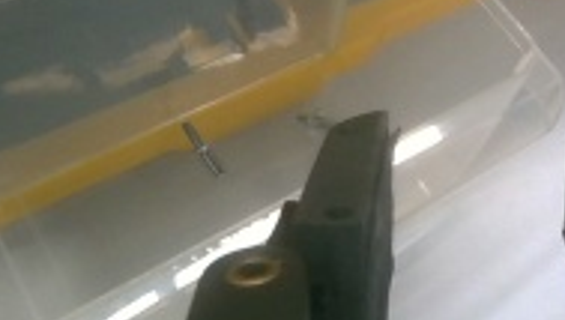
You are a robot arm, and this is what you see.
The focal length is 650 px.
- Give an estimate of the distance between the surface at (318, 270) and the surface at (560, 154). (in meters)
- about 0.192 meters
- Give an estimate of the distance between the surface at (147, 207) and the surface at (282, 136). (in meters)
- about 0.051 meters
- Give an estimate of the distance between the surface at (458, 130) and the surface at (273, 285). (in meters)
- about 0.070 meters
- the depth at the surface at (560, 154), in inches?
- about 9.4 inches
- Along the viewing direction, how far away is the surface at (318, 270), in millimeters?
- about 77 millimeters
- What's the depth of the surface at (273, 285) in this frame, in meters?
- about 0.072 meters
